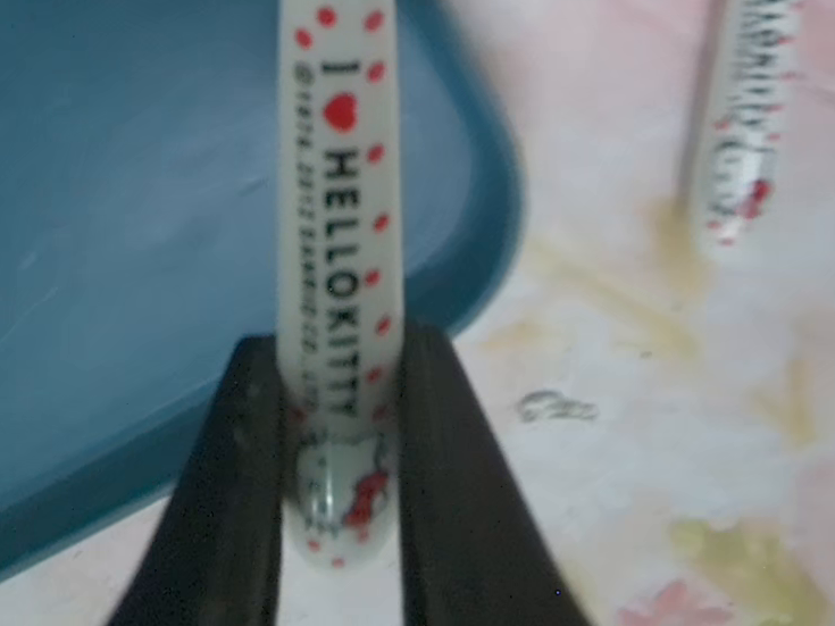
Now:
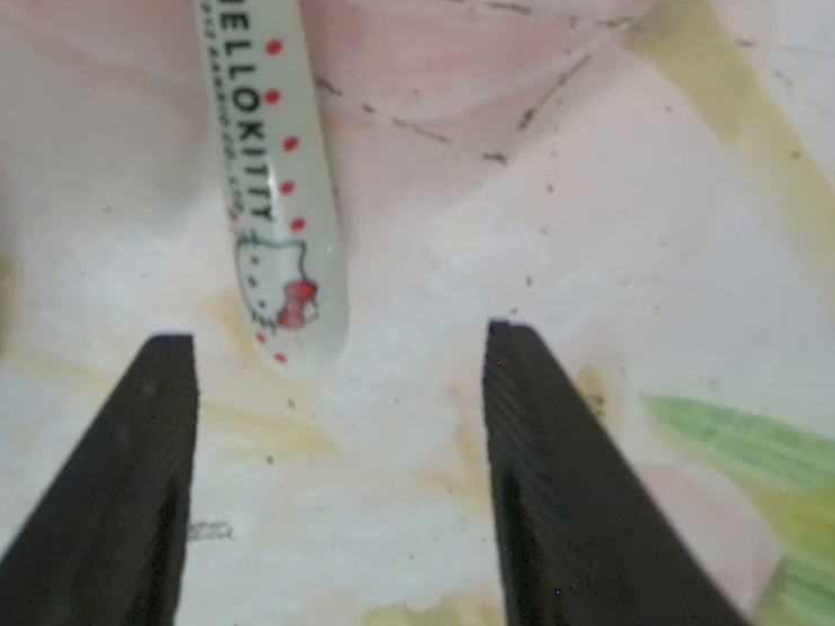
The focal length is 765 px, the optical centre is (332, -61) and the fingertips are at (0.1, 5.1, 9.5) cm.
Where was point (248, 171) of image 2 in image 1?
[751, 90]
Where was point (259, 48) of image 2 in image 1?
[789, 3]
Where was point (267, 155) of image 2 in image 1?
[771, 80]
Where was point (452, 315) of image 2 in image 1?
[815, 253]
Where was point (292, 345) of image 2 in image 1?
[739, 232]
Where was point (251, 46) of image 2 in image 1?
[784, 1]
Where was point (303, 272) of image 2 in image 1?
[765, 175]
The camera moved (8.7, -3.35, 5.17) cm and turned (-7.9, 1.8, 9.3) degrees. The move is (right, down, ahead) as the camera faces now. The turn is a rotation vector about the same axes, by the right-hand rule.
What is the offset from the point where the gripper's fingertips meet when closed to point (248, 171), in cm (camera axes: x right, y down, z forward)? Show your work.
In image 1: (751, 90)
Lens distortion: small
Without the rotation = (751, 90) rotated by (7.9, -1.8, -9.3) degrees = (726, -84)
Shift in x = 726 - 248 = 478 px
Pixels from centre = 726 - 332 = 394 px
Depth = (focal length * move right - pixels from centre * move ahead) / shift = (765 * 8.7 - 394 * 5.17) / 478 = (6655.5 - 2036.98) / 478 = 4618.52 / 478 = 9.7 cm
Right of the camera: about -1.1 cm
Down from the camera: about 2.7 cm
Offset = (right, down, depth) - fingertips = (-1.1, 2.7, 9.7) - (0.1, 5.1, 9.5) = (-1.2, -2.4, 0.2) cm
Between the fingers? no
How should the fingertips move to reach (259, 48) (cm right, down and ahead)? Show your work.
In image 1: (789, 3)
Lens distortion: small
Without the rotation = (789, 3) rotated by (7.9, -1.8, -9.3) degrees = (755, -174)
Shift in x = 755 - 259 = 496 px
Pixels from centre = 755 - 332 = 423 px
Depth = (focal length * move right - pixels from centre * move ahead) / shift = (765 * 8.7 - 423 * 5.17) / 496 = (6655.5 - 2186.91) / 496 = 4468.59 / 496 = 9.0 cm
Right of the camera = (x - centre x) * depth / focal length = (259 - 332) * 9.0 / 765 = -0.9 cm
Down from the camera = (y - centre y) * depth / focal length = (48 - (-61)) * 9.0 / 765 = 1.3 cm
Offset = (right, down, depth) - fingertips = (-0.9, 1.3, 9.0) - (0.1, 5.1, 9.5) = (-1.0, -3.8, -0.5) cm
Between the fingers? no
